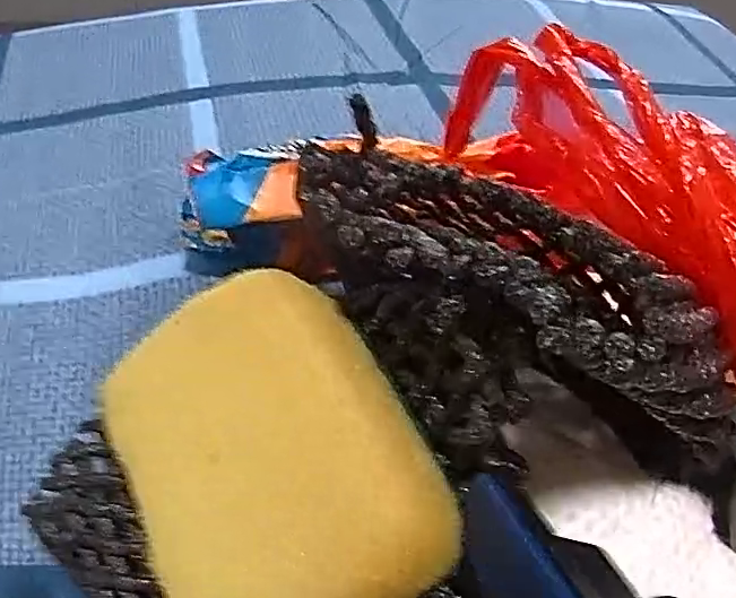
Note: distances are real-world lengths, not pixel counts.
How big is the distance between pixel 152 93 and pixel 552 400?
0.23 metres

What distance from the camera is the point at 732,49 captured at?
40.6cm

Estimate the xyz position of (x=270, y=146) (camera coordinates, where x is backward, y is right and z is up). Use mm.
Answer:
(-270, -37, 60)

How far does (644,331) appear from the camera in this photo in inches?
4.52

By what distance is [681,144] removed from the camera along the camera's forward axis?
5.39 inches

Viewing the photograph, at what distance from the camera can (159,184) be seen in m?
0.25

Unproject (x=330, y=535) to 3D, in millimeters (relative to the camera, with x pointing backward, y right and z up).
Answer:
(-100, -5, -35)

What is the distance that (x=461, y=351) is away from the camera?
119mm

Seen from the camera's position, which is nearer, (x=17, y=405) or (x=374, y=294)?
(x=374, y=294)

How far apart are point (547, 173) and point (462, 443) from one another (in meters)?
0.07

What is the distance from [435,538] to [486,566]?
0.43 inches

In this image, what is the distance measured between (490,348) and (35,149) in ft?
0.75

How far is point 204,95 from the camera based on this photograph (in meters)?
0.29

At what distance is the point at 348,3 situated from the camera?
1.207 feet

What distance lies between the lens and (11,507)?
0.16 m

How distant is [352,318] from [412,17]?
288 millimetres

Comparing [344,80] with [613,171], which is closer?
[613,171]

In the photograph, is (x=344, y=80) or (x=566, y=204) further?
(x=344, y=80)

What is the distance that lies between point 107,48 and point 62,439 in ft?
0.76

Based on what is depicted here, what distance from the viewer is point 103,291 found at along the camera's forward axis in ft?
0.70

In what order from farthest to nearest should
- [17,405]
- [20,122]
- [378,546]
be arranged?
[20,122], [17,405], [378,546]

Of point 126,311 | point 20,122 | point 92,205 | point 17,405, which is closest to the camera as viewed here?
point 17,405

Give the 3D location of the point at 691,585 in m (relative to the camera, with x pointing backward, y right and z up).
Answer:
(-0.135, 0.075, -0.062)
